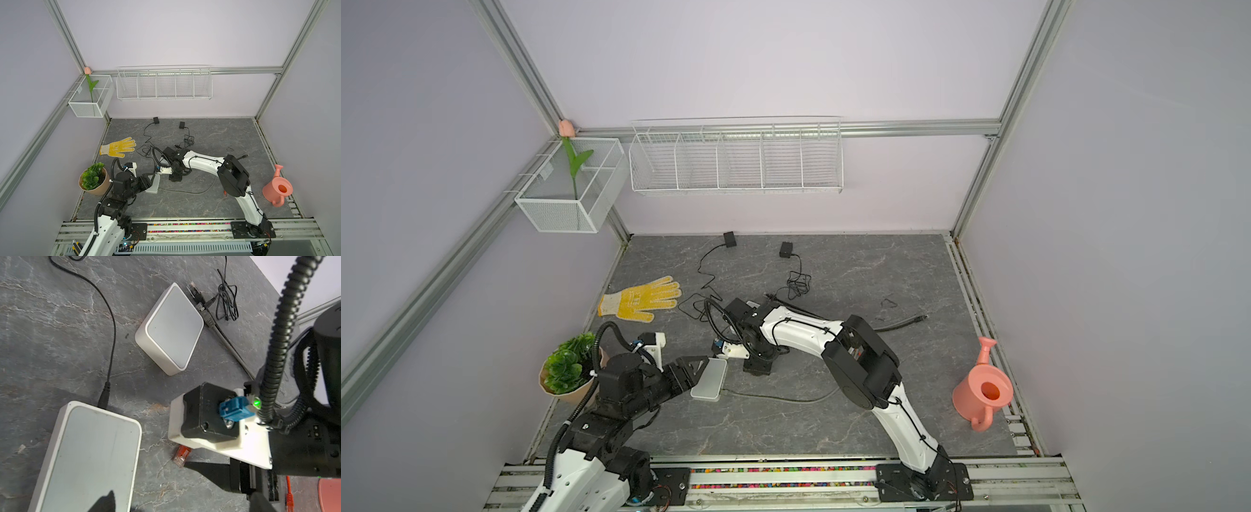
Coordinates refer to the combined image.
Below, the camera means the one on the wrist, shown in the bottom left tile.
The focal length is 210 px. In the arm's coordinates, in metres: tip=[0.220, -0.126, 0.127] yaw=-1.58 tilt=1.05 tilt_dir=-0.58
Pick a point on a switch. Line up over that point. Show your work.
Switch: pixel (85, 473)
Going straight down, the gripper lands at: (88, 495)
Error right in the picture ~ -0.004 m
Error up in the picture ~ 0.014 m
Picture right, in the arm's axes = (cos(yaw), sin(yaw)) = (cos(-1.58), sin(-1.58)) = (-0.009, -1.000)
Picture up, in the arm's axes = (-sin(yaw), cos(yaw)) = (1.000, -0.009)
Move = error right * picture right + error up * picture up = -0.004 * (-0.009, -1.000) + 0.014 * (1.000, -0.009) = (0.014, 0.004) m
Goal = tip + move = (0.220, -0.126) + (0.014, 0.004) = (0.234, -0.122) m
Length of the move = sqrt(0.014**2 + 0.004**2) = 0.015 m
Lined up to begin with (within 0.02 m)? 0.015 < 0.02, so yes
